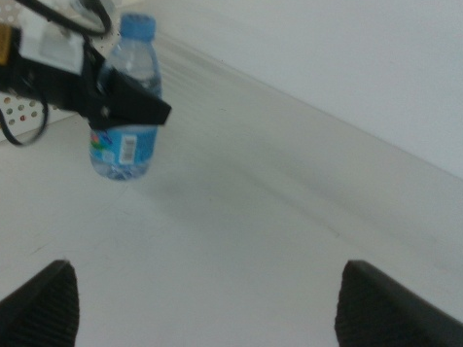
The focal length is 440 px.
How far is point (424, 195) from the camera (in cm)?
54.6
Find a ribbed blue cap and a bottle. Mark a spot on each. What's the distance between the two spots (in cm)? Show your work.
Ribbed blue cap: at (136, 22), depth ≈ 36.2 cm
Bottle: at (122, 144), depth ≈ 40.1 cm
Difference in the image plane ≈ 9.9 cm
Depth difference = 40.1 - 36.2 = 3.9 cm
Distance = sqrt(difference in the image plane^2 + depth difference^2) = sqrt(9.9^2 + 3.9^2) = 10.6 cm
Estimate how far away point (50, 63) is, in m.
0.34
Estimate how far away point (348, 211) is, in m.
0.52
